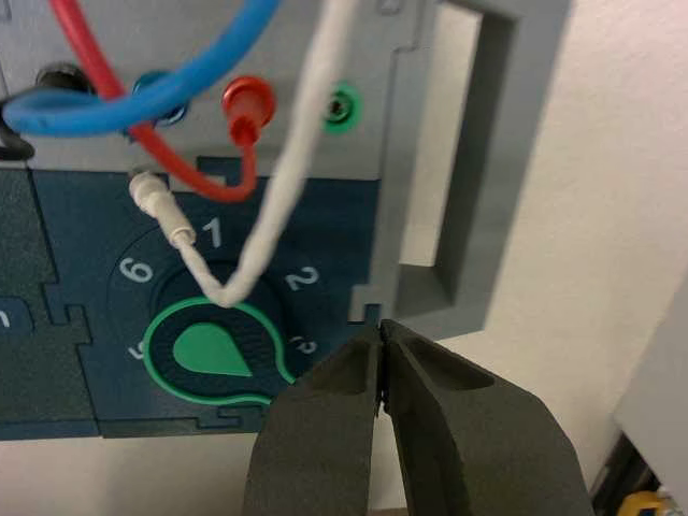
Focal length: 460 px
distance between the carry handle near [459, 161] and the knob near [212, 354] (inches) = 4.1
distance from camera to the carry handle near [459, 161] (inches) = 6.4
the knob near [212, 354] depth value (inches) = 5.5
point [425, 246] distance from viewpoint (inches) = 9.9
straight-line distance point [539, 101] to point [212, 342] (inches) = 4.7
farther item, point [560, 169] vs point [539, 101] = point [560, 169]
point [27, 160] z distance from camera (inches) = 5.0
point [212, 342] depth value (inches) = 5.4
